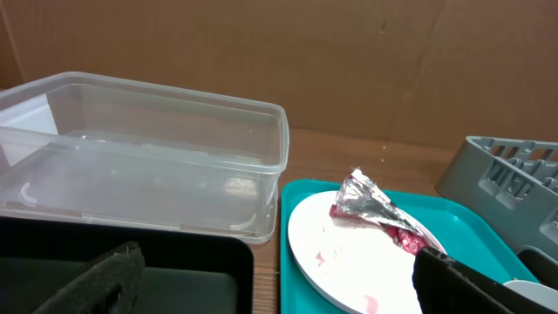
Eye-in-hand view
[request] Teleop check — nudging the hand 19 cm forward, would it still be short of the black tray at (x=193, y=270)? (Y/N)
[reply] N.
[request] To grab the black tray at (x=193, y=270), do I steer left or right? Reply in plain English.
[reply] Relative to my fingers, the black tray at (x=193, y=270) is on my left.
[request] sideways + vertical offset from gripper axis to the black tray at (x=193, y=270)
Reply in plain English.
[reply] Aligning the claw with the black tray at (x=193, y=270) in gripper coordinates takes 8.3 cm to the left and 14.5 cm down.
